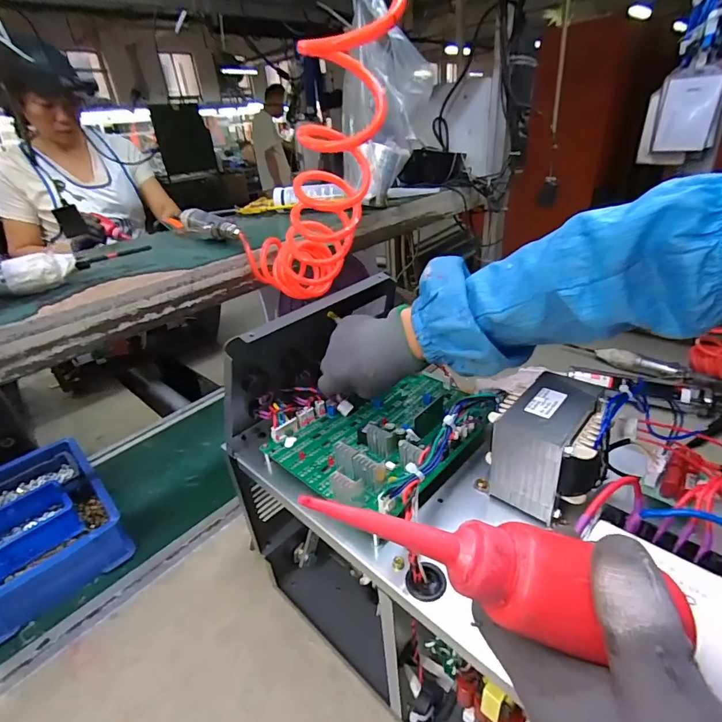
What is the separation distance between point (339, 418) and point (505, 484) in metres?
0.185

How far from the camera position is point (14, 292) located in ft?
1.593

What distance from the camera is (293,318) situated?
40.0 centimetres

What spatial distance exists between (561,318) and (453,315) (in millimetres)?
81

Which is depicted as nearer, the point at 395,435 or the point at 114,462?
the point at 395,435

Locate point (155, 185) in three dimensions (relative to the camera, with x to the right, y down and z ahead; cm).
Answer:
(-70.5, -60.2, 141.4)

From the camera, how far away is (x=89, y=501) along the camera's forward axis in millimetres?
702

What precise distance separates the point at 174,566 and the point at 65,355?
1.146 ft

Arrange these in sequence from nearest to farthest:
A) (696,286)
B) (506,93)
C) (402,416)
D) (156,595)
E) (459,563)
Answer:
(459,563)
(696,286)
(402,416)
(156,595)
(506,93)

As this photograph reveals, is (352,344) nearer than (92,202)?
Yes

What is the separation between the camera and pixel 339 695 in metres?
0.459

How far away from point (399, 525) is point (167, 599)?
55.5cm

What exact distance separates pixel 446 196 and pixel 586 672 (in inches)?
36.12

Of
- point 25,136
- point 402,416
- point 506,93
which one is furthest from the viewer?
point 25,136

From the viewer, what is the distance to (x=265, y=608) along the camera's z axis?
1.776 feet

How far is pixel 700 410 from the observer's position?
0.794m

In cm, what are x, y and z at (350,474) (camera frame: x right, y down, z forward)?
(-1.0, 10.3, 37.2)

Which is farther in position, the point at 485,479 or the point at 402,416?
the point at 402,416

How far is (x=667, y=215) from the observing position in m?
0.252

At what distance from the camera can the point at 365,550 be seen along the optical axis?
33.1cm

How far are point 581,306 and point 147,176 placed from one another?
1521 millimetres

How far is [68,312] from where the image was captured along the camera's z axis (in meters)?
0.458

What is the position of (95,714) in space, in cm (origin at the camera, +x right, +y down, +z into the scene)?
(-29.7, 39.5, 46.0)
